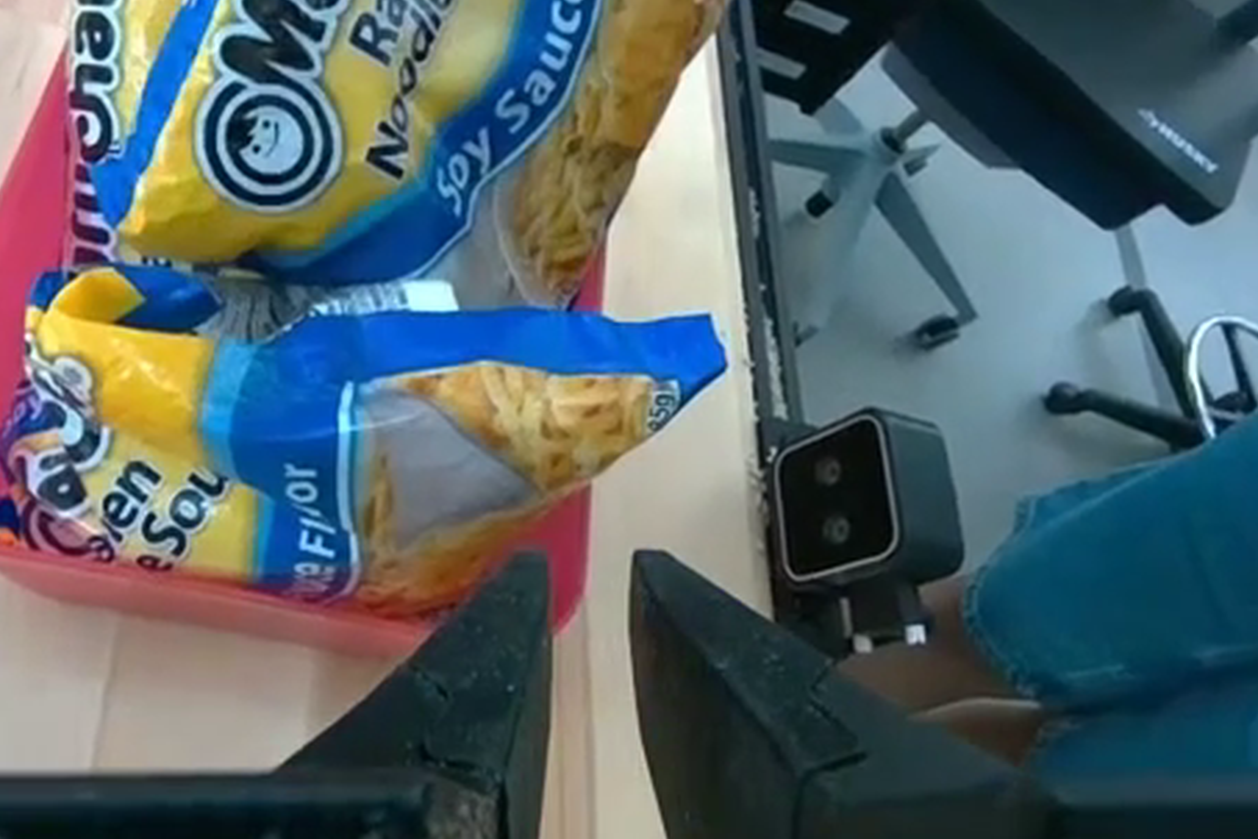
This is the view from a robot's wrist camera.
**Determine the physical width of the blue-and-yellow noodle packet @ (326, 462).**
roughly 2 in

